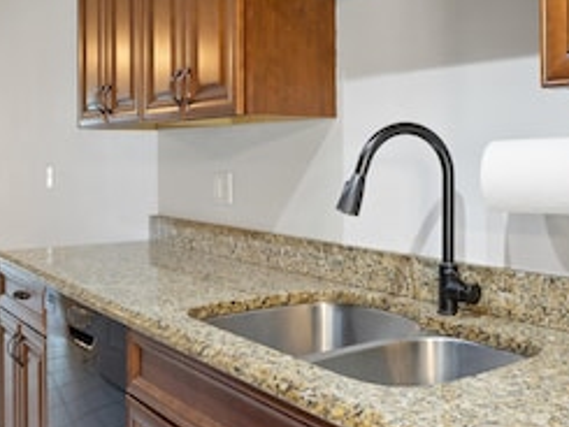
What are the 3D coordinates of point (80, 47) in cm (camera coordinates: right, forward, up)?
(-79, 278, 65)

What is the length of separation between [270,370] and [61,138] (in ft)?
10.6

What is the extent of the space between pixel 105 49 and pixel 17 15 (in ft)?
8.08

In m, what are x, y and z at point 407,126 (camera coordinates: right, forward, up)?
(0.27, 1.49, 0.19)

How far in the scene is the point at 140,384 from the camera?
1649 millimetres

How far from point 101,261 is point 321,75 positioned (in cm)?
98

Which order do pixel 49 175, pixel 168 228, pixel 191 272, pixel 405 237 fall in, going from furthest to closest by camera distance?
pixel 49 175 > pixel 168 228 > pixel 191 272 > pixel 405 237

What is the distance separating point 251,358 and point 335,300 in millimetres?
621

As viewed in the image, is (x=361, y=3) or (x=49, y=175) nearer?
(x=361, y=3)

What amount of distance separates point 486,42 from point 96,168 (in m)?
2.53

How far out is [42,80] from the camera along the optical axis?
4287 millimetres

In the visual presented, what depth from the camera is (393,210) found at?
183 cm

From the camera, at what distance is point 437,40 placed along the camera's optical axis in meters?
1.70

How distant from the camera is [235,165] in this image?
2508 millimetres

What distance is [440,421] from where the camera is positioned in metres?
0.93

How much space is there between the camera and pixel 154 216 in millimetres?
2933

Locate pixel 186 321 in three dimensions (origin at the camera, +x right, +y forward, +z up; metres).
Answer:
(-0.20, 1.53, -0.23)

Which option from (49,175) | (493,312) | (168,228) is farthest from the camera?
(49,175)

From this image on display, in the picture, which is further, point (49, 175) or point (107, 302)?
point (49, 175)

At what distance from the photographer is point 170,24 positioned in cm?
213

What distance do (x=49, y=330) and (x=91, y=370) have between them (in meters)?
0.32

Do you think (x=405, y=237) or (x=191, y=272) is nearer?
(x=405, y=237)

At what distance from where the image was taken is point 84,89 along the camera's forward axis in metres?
2.75
